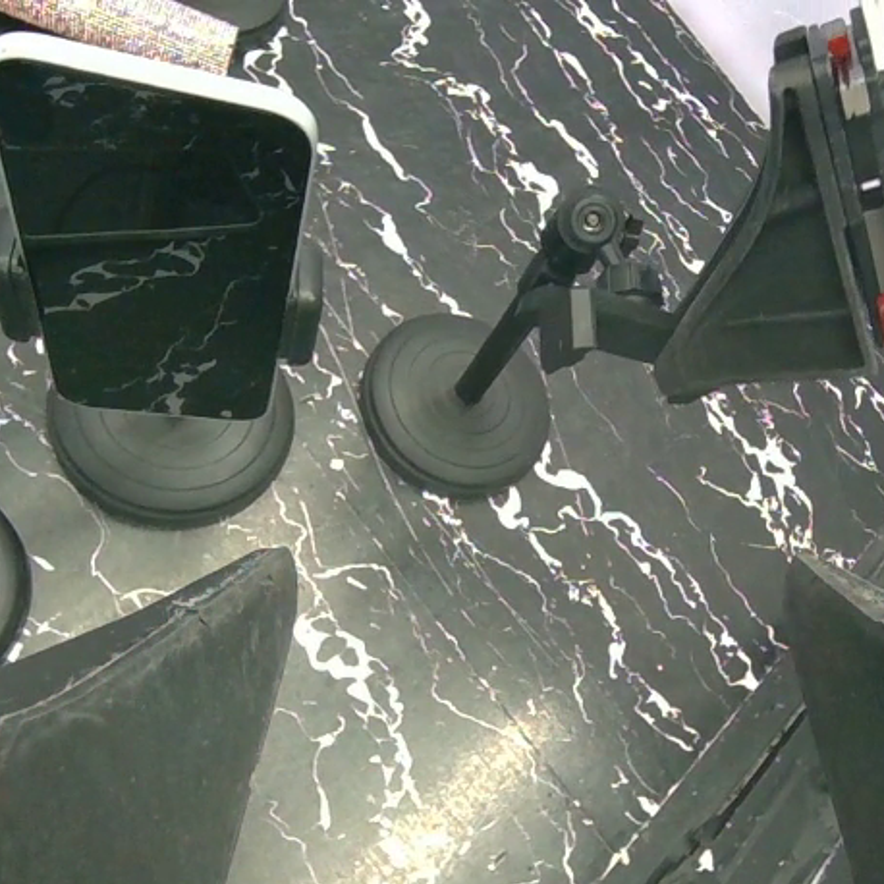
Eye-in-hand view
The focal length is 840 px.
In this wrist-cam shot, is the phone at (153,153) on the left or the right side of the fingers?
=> left
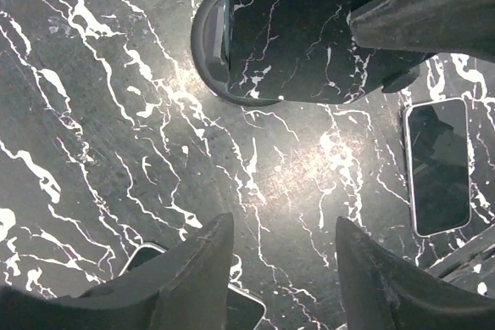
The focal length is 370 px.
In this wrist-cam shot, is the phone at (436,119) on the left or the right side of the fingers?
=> right
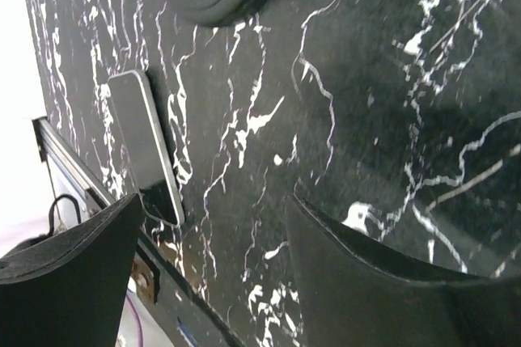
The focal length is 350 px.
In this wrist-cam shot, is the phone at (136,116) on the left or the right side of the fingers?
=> left
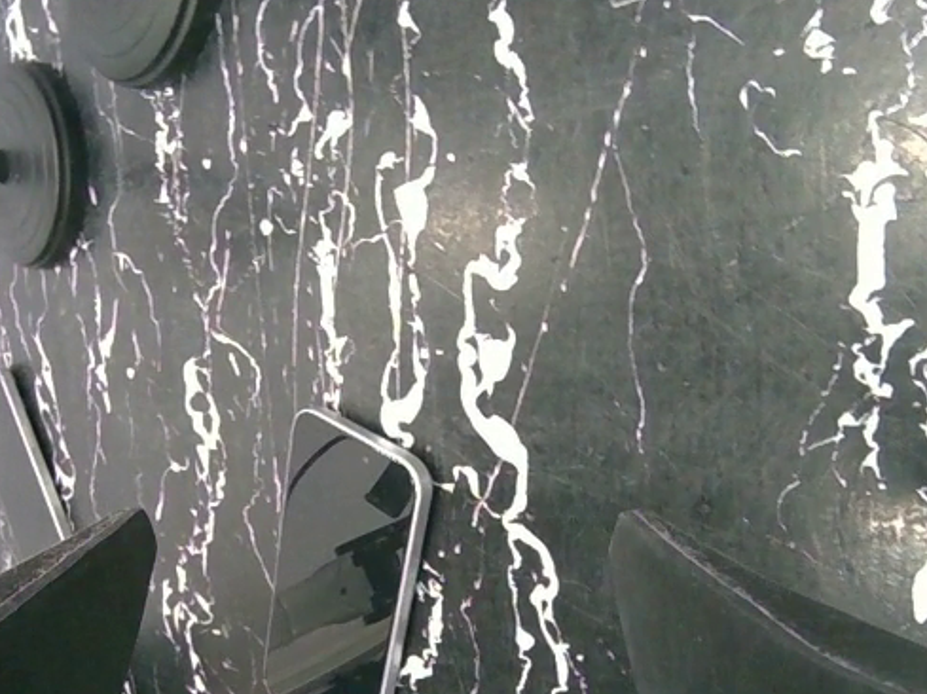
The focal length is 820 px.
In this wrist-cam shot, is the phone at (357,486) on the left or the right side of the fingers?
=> left
